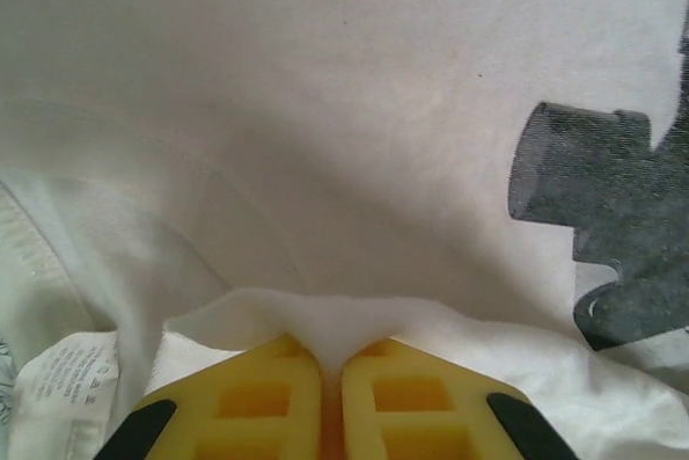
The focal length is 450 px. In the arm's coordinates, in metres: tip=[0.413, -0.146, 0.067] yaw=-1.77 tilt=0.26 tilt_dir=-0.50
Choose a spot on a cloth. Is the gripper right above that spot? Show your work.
Cloth: pixel (209, 100)
Spot straight below the gripper: (317, 259)
Gap right in the image ≈ -0.030 m
Gap up in the image ≈ 0.051 m
Image right, in the arm's axes = (cos(yaw), sin(yaw)) = (cos(-1.77), sin(-1.77)) = (-0.198, -0.980)
Image up, in the arm's axes = (-sin(yaw), cos(yaw)) = (0.980, -0.198)
Move = gap right × image right + gap up × image up = -0.030 × (-0.198, -0.980) + 0.051 × (0.980, -0.198) = (0.056, 0.019) m
Target = tip + move = (0.413, -0.146) + (0.056, 0.019) = (0.469, -0.127) m
Length of the move = √(0.056² + 0.019²) = 0.059 m
Lined up (within 0.02 m)? 0.059 ≥ 0.02, so no
